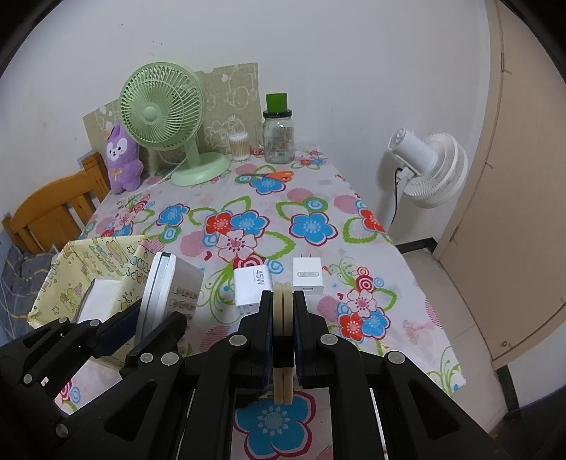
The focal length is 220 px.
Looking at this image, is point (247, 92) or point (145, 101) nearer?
point (145, 101)

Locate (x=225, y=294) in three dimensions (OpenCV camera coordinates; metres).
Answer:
(-0.074, 0.070, 0.279)

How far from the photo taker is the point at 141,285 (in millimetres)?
207

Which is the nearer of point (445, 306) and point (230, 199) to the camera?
point (230, 199)

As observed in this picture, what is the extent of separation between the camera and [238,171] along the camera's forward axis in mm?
530

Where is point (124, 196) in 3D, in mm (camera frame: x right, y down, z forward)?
(-461, -137, 511)

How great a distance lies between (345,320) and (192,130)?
1.489ft

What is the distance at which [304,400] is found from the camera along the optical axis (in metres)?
0.18

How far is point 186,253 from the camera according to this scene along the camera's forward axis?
1.098ft

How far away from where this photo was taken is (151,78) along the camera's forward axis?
27.4 centimetres

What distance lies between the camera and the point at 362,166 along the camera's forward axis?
0.75m

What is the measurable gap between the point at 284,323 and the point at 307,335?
2.2 centimetres

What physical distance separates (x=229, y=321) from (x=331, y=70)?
0.69m

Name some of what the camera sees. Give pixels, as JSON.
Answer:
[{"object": "round compact mirror", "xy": [283, 340]}]

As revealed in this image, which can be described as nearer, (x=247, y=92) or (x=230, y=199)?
(x=230, y=199)

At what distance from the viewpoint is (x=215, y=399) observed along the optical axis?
0.158 feet

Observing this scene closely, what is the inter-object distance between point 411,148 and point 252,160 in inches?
18.94

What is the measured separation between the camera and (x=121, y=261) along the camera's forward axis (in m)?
0.25
